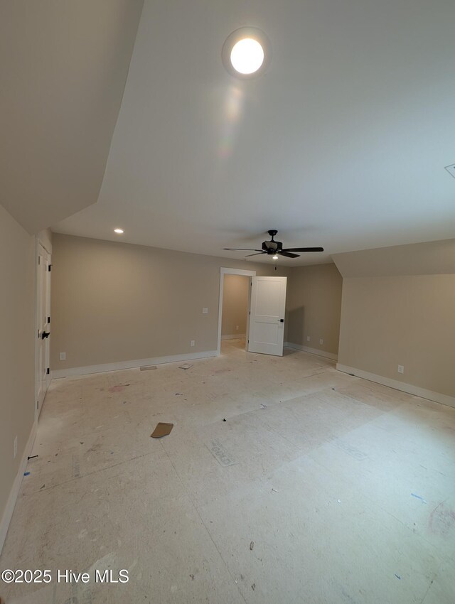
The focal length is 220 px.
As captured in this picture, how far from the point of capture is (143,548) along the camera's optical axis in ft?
4.31

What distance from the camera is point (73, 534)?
1.38 m

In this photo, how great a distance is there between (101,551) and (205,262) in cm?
440

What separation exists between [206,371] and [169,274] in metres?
2.09

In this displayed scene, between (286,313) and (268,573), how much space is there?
5.75 meters

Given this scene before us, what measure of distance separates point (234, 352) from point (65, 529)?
14.5 ft

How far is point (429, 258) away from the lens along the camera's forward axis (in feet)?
10.8

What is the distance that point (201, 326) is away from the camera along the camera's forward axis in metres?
5.09

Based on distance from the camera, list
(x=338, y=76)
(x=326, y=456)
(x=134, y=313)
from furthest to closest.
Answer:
(x=134, y=313) > (x=326, y=456) > (x=338, y=76)

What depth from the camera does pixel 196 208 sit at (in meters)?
2.33

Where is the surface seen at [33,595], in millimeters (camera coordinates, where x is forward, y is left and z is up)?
(1109, 964, -1453)

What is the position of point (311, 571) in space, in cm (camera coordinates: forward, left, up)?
(125, -47, -151)

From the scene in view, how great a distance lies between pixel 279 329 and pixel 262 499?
4.01m

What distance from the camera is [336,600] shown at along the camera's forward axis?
115cm

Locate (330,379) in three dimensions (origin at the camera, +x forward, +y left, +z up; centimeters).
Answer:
(409, -188, -142)

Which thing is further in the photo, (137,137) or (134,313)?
(134,313)

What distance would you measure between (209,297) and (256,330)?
5.03ft

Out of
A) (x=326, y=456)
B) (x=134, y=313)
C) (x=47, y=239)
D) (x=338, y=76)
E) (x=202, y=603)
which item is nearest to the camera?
(x=338, y=76)

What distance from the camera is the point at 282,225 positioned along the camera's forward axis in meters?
2.76

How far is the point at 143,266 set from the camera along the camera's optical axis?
4324mm

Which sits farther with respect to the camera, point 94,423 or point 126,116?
point 94,423

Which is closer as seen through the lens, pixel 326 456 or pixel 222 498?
pixel 222 498

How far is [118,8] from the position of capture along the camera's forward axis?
0.64 metres
